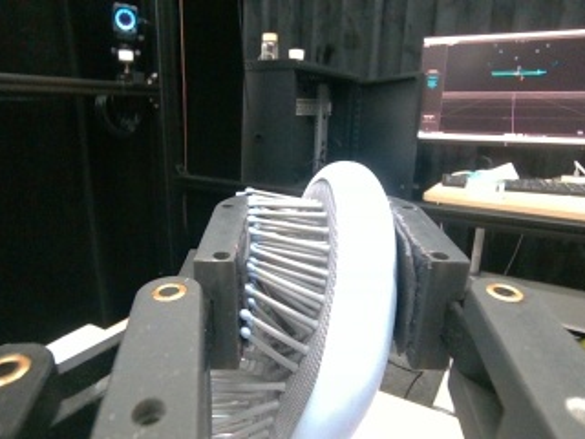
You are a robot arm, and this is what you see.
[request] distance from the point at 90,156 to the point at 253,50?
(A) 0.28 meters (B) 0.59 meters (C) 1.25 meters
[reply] C
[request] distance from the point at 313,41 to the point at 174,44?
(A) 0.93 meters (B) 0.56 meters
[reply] A
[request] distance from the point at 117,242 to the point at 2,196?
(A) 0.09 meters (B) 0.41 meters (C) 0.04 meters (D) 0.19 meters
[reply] B
